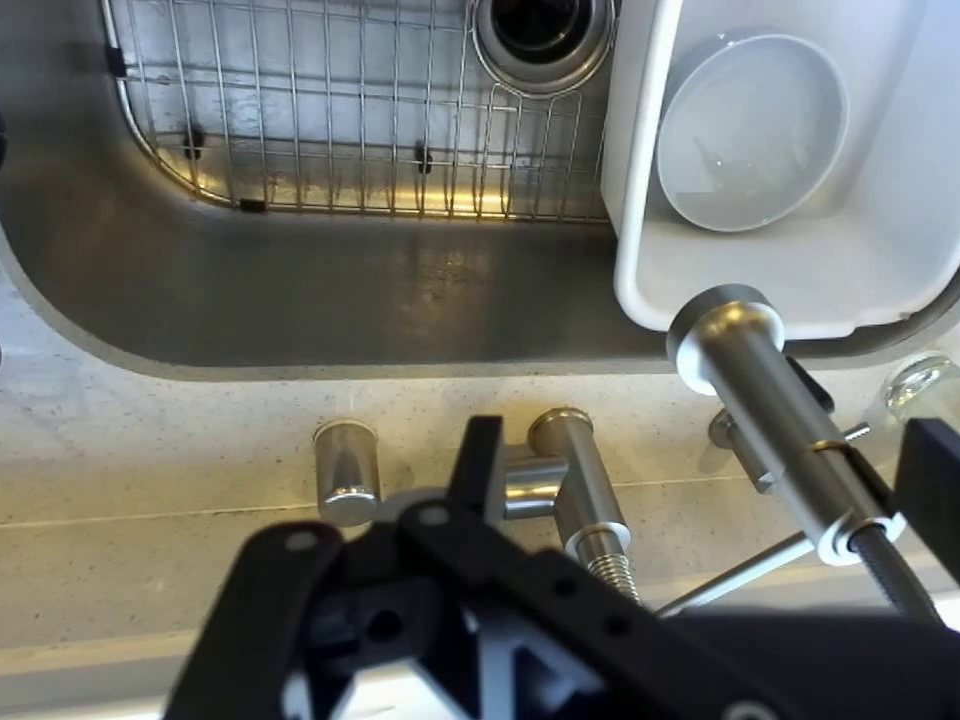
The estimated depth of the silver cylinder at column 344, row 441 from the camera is 20.5 in.
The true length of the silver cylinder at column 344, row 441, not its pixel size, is 3.0 in.
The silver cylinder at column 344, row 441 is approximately 1.7 in in width.
